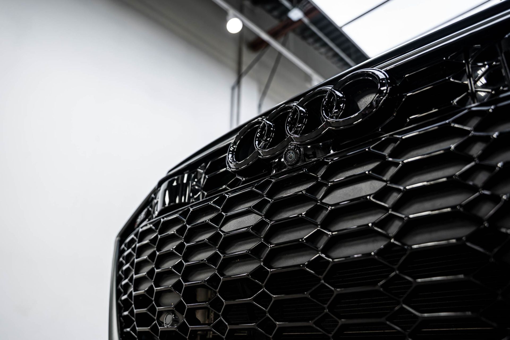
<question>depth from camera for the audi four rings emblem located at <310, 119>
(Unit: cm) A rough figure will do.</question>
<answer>67 centimetres.</answer>
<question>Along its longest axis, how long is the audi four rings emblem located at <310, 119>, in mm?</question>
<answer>270 millimetres.</answer>
